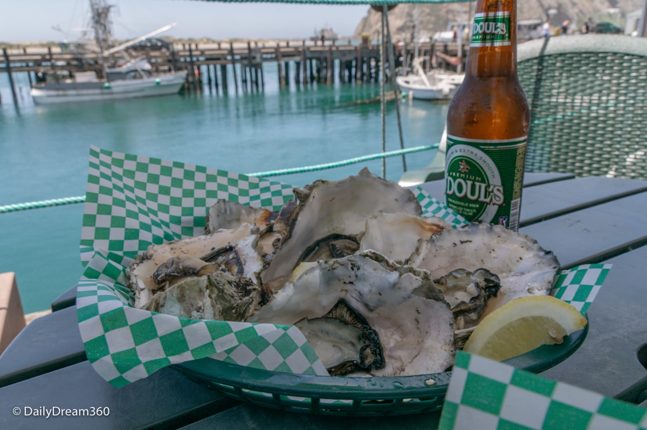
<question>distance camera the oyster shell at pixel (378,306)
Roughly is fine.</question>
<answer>Approximately 344 mm.</answer>
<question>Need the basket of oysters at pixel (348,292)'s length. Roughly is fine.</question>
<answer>Approximately 258 mm.</answer>
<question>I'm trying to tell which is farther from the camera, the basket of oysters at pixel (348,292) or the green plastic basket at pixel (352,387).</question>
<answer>The basket of oysters.</answer>
